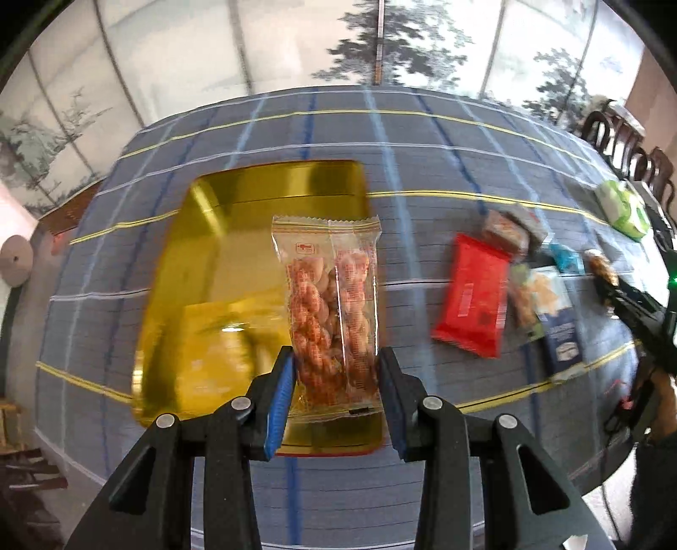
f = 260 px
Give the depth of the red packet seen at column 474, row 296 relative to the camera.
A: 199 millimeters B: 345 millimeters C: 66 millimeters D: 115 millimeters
A: 199 millimeters
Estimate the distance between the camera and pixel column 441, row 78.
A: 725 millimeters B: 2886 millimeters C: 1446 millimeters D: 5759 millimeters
A: 725 millimeters
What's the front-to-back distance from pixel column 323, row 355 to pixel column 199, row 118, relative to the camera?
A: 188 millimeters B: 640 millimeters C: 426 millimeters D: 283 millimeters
D: 283 millimeters
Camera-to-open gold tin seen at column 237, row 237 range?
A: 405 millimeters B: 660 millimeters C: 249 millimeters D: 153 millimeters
C: 249 millimeters
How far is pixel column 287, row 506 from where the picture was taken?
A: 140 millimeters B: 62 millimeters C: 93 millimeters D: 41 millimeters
A: 140 millimeters
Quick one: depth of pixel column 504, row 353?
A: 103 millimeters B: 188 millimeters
B: 188 millimeters
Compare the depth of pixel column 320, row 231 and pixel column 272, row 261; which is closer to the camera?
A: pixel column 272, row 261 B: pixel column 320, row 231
B: pixel column 320, row 231
